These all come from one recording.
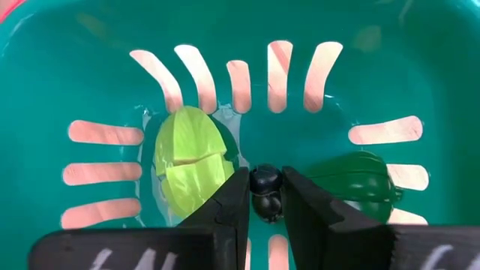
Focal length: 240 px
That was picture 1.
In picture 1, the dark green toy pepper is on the right.
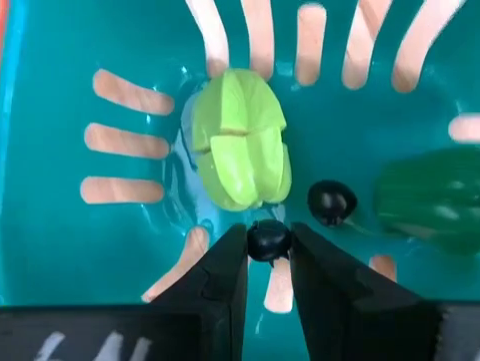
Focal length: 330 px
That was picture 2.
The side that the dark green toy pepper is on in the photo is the right.
